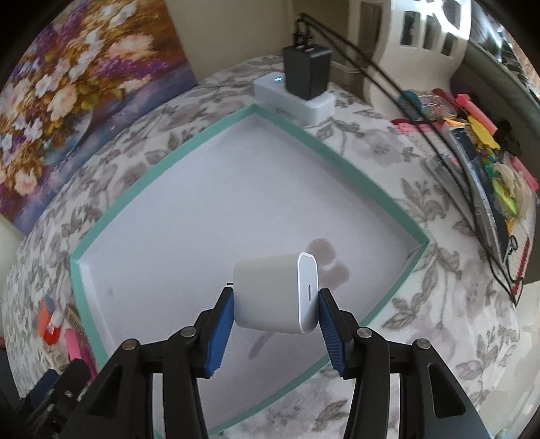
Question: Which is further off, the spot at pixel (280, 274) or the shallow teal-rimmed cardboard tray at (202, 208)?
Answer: The shallow teal-rimmed cardboard tray at (202, 208)

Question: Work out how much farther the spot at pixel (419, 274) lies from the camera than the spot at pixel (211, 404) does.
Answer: 2.6 cm

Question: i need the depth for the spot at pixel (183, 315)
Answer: 15.6 cm

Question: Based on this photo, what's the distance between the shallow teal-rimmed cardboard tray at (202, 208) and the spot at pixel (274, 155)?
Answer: 9.2 cm

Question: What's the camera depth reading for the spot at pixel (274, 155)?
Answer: 20.7 cm

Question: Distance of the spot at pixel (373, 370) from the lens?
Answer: 5.3 cm

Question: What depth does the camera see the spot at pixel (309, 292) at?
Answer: 10.2 cm

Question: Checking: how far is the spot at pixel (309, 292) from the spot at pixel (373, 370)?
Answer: 5.4 cm

